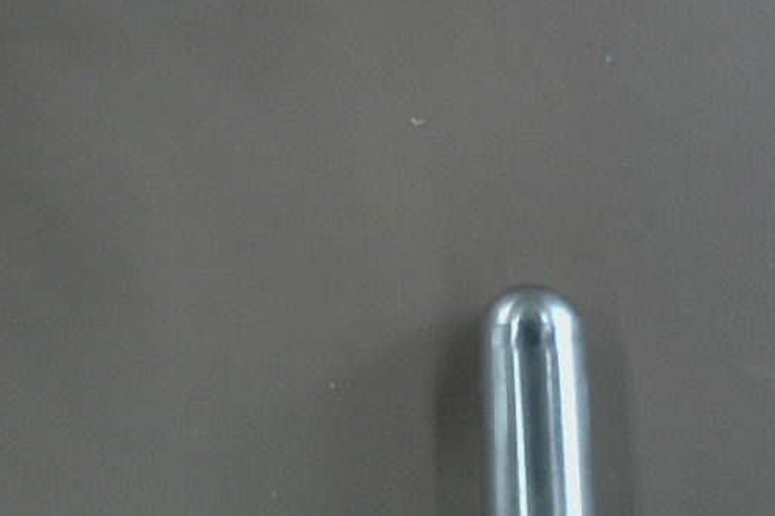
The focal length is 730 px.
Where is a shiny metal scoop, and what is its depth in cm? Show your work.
Location: (534, 373)
Endpoints: (485, 410), (586, 405)
Apparent size = √((586 − 485)² + (410 − 405)²) = 101 px
Real size ≈ 2.3 cm
Distance = focal length × real size / apparent size = 730 × 2.3 / 101 = 16.6 cm
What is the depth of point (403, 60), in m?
0.188
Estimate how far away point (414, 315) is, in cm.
17.9
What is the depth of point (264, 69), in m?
0.187
